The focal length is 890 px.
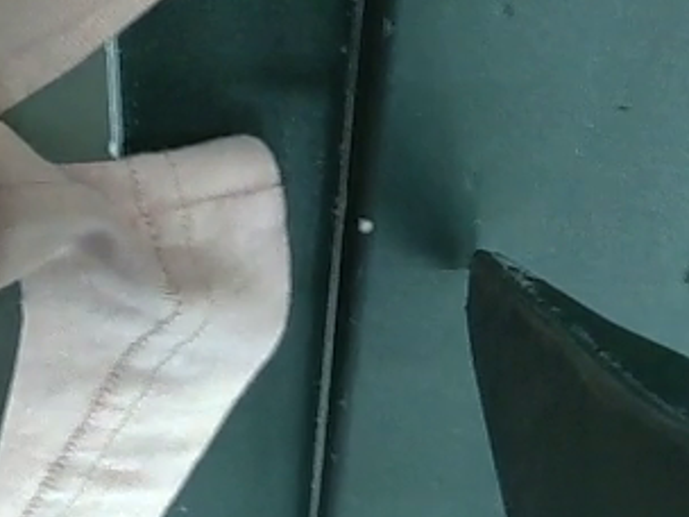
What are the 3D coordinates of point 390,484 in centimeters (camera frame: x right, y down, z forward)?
(0.9, 4.6, 19.1)

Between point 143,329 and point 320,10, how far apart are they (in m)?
0.060

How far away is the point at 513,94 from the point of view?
13.9 centimetres

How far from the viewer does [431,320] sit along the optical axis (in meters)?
0.165

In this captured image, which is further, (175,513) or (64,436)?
(175,513)

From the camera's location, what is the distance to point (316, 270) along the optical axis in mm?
163

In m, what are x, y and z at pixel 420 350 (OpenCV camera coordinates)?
(0.013, 0.017, 0.169)

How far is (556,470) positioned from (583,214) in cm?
5.4

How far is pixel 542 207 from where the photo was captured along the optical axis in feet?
0.499

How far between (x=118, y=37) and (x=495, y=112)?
59mm

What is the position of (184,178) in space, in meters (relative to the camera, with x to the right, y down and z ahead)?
(-0.025, -0.013, 0.136)

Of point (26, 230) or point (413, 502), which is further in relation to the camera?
point (413, 502)

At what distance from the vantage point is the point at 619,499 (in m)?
0.096

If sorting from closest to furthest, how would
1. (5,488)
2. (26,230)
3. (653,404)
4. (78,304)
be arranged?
(653,404)
(26,230)
(78,304)
(5,488)

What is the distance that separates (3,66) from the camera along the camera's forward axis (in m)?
0.121

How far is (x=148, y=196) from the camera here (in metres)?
0.135

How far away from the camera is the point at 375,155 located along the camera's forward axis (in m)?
0.143

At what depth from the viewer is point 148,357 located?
15.3 centimetres

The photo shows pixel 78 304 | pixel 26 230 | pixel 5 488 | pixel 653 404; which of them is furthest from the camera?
pixel 5 488

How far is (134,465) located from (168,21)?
0.290 ft

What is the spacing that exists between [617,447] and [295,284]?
79mm

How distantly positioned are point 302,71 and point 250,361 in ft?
0.177
